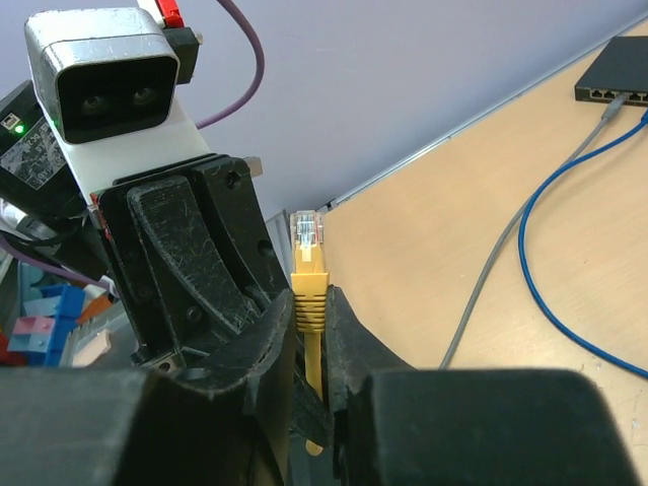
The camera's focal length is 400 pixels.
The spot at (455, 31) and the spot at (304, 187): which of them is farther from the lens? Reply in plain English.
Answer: The spot at (304, 187) is farther.
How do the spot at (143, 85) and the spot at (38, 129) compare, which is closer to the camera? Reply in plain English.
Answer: The spot at (143, 85) is closest.
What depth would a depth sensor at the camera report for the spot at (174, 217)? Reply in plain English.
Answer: Roughly 157mm.
